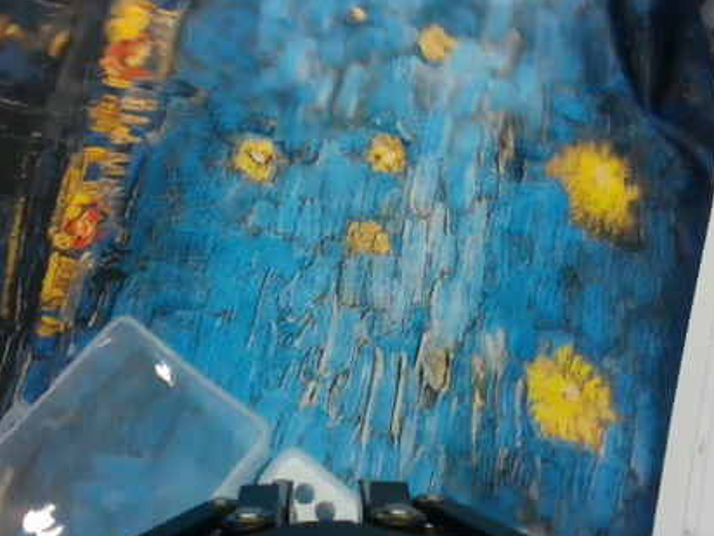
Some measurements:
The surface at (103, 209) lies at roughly 37.7 cm from the camera.
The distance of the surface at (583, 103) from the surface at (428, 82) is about 7.8 cm.
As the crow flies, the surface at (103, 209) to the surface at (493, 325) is 19.5 cm.
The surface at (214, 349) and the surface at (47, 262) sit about 9.0 cm from each other.
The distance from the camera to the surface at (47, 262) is 36.9 cm.
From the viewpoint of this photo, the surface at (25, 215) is 37.4 cm away.
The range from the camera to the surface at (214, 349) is 36.3 cm.
